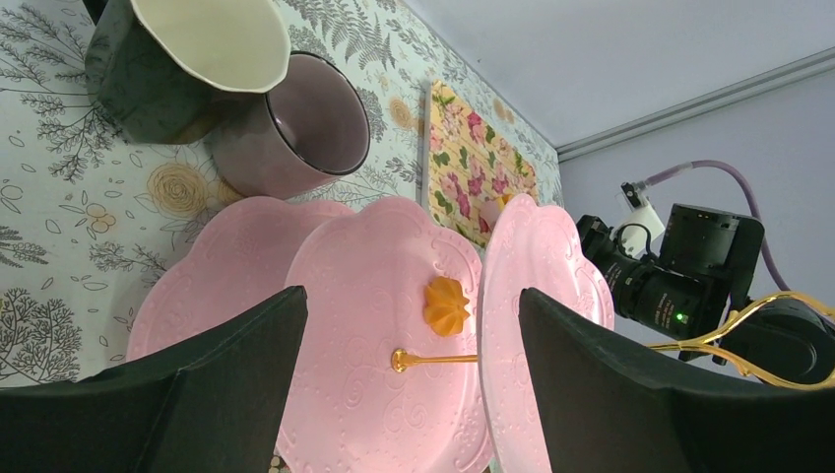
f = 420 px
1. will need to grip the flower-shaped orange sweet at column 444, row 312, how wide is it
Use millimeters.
28
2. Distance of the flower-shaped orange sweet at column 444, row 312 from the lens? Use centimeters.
29.2
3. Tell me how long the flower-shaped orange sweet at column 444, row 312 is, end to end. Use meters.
0.041
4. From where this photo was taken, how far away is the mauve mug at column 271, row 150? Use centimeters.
27.0
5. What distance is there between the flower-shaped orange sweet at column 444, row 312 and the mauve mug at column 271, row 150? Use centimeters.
15.7
